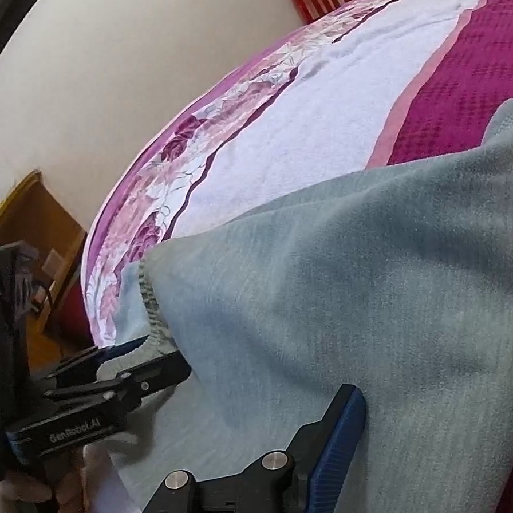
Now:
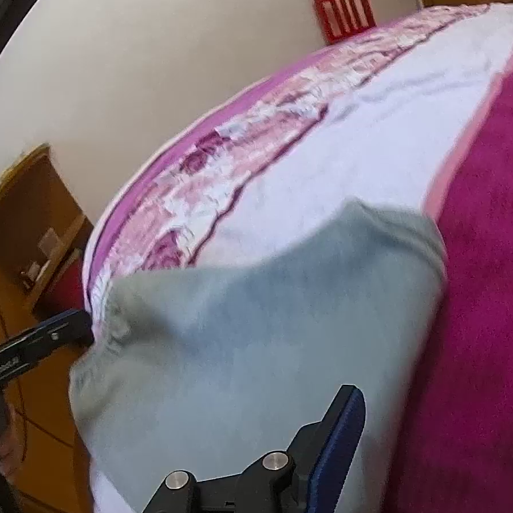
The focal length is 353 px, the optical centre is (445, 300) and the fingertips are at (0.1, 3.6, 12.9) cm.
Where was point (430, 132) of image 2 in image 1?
[396, 65]
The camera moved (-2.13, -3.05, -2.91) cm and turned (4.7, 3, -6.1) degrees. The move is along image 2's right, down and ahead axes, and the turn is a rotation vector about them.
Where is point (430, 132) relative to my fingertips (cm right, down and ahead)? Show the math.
In image 1: (396, 65)
Lens distortion: too large to triangulate
Depth by eye ≈ 29.2 cm
Right of the camera ≈ -1.3 cm
Down from the camera ≈ -15.1 cm
From the fingertips = (right, down, depth) - fingertips = (-1.3, -15.1, 29.2) - (0.1, 3.6, 12.9) = (-1.4, -18.7, 16.3) cm
Would the fingertips close on that exact spot? no
